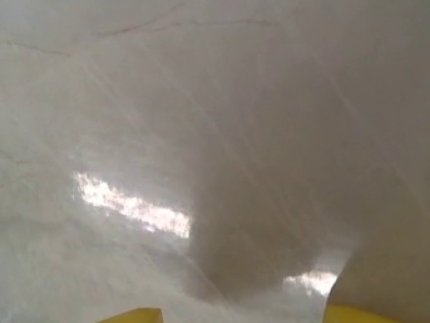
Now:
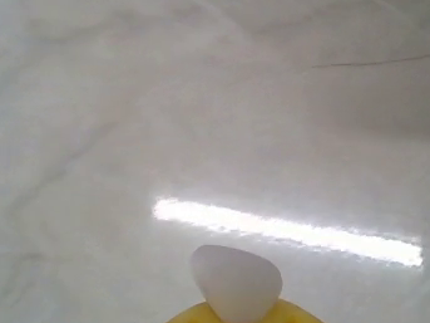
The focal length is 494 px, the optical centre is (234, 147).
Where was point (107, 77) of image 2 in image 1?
[52, 276]
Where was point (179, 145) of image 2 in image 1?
out of view
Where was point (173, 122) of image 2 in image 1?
out of view
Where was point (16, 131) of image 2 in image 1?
out of view
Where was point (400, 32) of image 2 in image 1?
out of view
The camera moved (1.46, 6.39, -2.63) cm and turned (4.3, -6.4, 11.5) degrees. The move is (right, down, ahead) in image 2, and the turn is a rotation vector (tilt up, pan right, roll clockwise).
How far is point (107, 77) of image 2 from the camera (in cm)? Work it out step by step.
Match in image 1: (52, 276)
Lens distortion: small
Corrected for the turn = (52, 276) rotated by (-4.3, 6.4, -11.5) degrees = (141, 340)
Disparity in y = 340 − 77 = 263 px
Pixels from centre = 340 − 147 = 193 px
Depth = (focal length × move down − pixels from centre × move ahead) / disparity = (494 × 6.39 − 193 × (-2.63)) / 263 = (3156.66 − (-507.59)) / 263 = 3664.25 / 263 = 13.9 cm
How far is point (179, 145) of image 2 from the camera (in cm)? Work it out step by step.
Match in image 1: out of view, so can't triangulate
Depth by eye ≈ 13.9 cm
